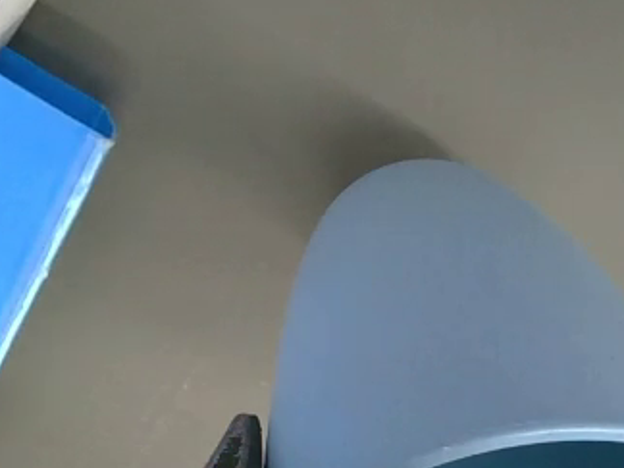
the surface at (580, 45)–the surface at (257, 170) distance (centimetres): 8.8
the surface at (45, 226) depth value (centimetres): 19.6
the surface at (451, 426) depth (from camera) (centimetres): 9.1
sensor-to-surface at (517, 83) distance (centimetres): 19.9
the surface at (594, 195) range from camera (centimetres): 20.9
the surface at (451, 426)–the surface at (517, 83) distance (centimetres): 12.9
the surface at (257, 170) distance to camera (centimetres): 20.7
